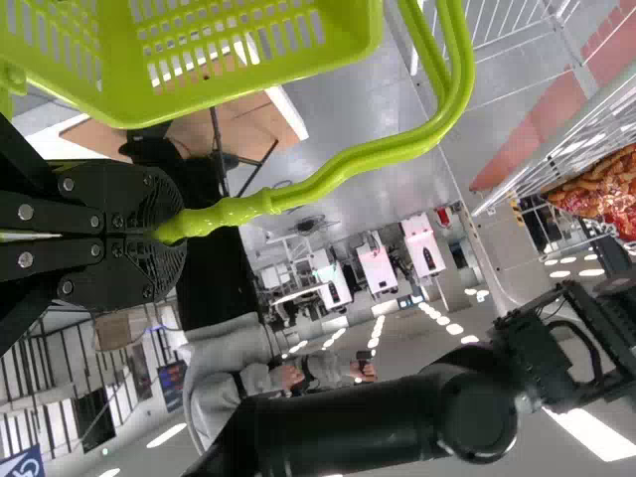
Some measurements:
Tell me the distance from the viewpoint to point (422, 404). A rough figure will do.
36 cm
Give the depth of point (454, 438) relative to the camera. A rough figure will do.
34 cm
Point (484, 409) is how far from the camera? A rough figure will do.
34 cm
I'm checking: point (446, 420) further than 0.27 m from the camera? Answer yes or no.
yes
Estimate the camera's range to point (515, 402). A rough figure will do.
35 cm
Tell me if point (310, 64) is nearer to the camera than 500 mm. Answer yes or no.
yes
